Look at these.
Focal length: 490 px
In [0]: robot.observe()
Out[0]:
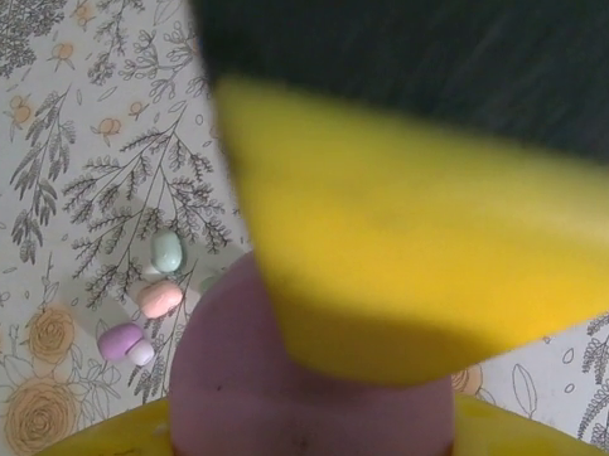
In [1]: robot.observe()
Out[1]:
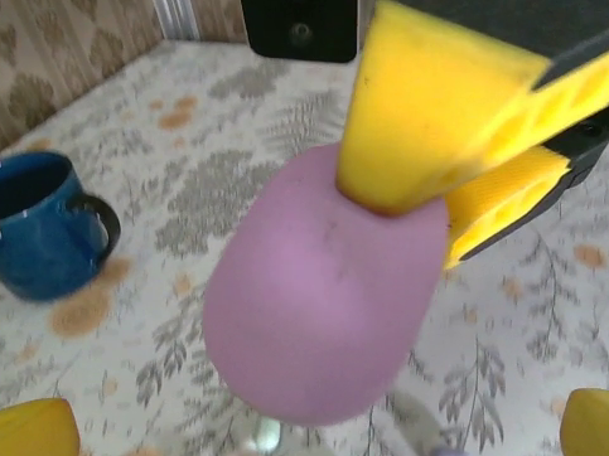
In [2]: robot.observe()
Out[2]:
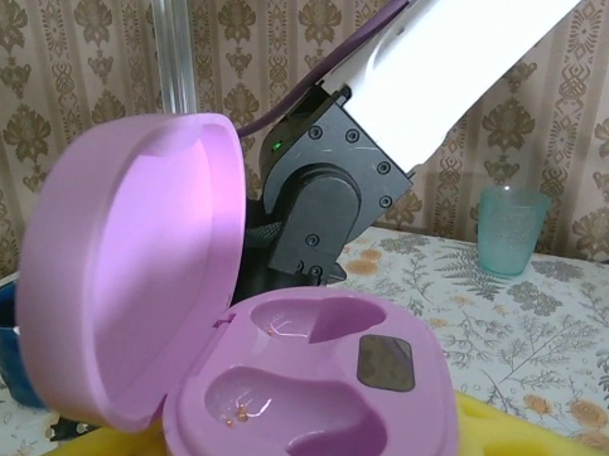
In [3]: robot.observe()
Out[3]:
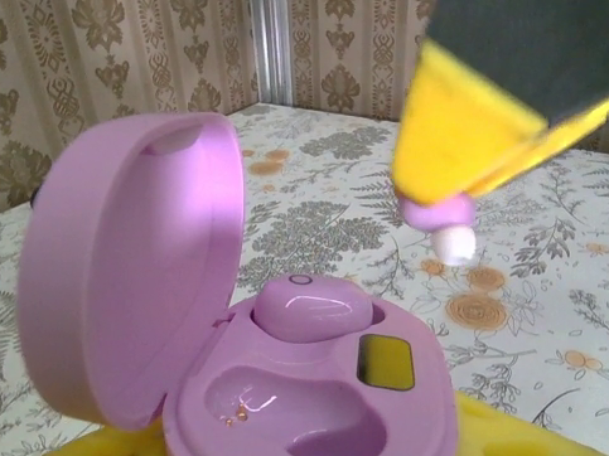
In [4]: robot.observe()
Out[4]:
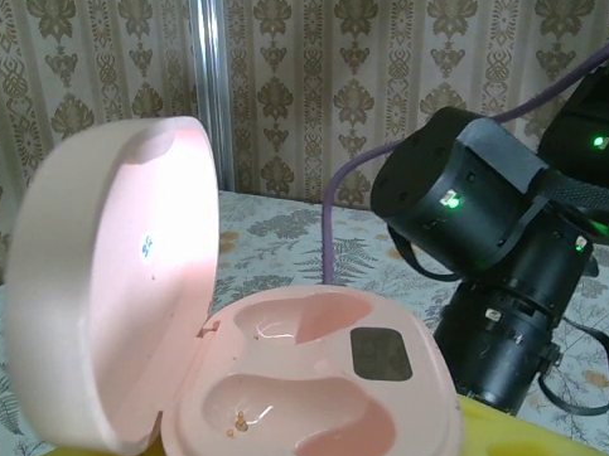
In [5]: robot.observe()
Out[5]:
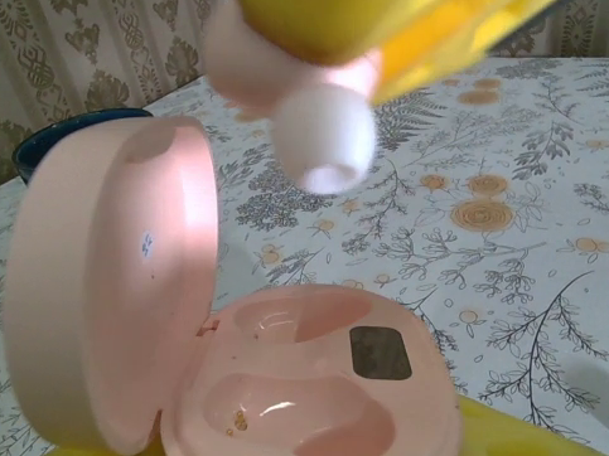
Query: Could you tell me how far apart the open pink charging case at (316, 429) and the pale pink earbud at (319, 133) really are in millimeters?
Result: Approximately 35 mm
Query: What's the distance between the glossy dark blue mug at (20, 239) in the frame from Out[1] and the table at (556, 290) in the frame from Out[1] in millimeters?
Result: Approximately 363 mm
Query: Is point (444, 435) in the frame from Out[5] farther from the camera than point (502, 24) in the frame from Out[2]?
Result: No
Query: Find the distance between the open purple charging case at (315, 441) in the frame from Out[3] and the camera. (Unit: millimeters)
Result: Approximately 64 mm
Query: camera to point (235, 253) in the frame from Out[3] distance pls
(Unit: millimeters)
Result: Approximately 99 mm
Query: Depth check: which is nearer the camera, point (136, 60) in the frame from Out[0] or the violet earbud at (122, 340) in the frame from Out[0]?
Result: The violet earbud at (122, 340) in the frame from Out[0]
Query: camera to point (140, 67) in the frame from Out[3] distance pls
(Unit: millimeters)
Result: Approximately 612 mm
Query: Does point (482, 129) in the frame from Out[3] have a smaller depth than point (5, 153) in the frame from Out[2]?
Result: Yes
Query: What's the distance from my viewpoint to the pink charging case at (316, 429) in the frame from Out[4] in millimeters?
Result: Approximately 62 mm
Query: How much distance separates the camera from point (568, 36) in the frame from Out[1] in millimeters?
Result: Approximately 85 mm
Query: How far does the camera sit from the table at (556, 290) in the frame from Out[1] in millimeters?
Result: Approximately 328 mm
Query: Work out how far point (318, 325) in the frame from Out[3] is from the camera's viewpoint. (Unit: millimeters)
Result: Approximately 80 mm
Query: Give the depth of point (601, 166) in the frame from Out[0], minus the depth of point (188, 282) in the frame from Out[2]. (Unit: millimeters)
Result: -56 mm
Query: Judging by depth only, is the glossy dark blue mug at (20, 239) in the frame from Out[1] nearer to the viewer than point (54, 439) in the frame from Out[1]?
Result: No
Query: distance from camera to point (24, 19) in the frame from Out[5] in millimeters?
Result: Approximately 505 mm
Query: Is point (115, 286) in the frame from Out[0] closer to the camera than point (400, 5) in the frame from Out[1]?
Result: No
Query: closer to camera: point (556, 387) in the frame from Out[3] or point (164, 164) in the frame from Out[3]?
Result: Point (164, 164) in the frame from Out[3]
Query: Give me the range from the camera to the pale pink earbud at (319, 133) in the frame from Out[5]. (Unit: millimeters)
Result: Approximately 49 mm
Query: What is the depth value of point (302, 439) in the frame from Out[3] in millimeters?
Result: Approximately 63 mm
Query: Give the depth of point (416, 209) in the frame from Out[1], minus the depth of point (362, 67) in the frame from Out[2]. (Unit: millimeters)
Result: -134 mm
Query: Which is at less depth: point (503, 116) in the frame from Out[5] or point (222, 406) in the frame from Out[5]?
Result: Point (222, 406) in the frame from Out[5]
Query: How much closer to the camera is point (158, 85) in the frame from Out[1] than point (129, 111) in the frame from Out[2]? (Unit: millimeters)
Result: 128 mm
